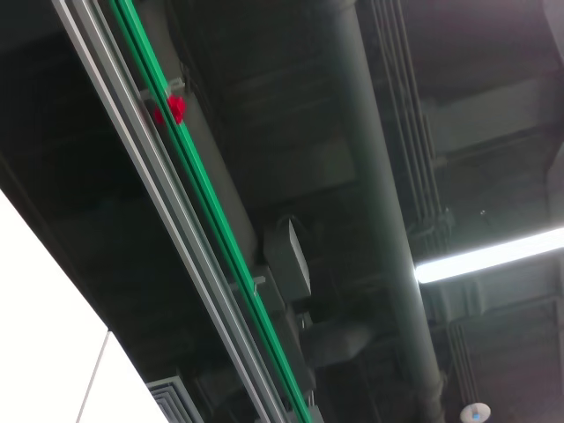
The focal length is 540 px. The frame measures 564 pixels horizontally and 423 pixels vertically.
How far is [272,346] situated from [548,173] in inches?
65.35

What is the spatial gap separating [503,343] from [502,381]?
0.329 m

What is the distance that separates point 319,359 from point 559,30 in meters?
1.974

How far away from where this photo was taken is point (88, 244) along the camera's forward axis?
3.042 meters

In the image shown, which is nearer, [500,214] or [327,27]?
[327,27]

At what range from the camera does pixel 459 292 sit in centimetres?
281.4

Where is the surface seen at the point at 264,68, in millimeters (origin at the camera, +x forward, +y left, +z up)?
(2750, 60, 750)

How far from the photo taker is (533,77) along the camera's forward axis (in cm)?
255.5

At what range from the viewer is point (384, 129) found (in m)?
2.606

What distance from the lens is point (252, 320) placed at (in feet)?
8.255

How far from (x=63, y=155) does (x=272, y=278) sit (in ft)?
4.231

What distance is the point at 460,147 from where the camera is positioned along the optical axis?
2702mm

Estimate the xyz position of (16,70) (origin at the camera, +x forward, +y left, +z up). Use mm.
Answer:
(2678, 1284, 712)

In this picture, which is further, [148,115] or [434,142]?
[434,142]

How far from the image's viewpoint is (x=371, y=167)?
7.883ft

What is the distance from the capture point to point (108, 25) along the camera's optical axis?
6.447ft

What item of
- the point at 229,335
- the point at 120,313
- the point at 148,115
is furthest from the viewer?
the point at 120,313

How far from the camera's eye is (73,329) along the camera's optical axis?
0.783 metres

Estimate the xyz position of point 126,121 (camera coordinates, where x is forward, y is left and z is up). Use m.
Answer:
(2.076, 0.577, 0.361)

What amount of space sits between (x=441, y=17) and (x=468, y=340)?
2032mm

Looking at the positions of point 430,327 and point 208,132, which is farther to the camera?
point 430,327

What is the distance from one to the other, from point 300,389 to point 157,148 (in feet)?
5.068

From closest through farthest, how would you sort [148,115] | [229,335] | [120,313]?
[148,115] < [229,335] < [120,313]
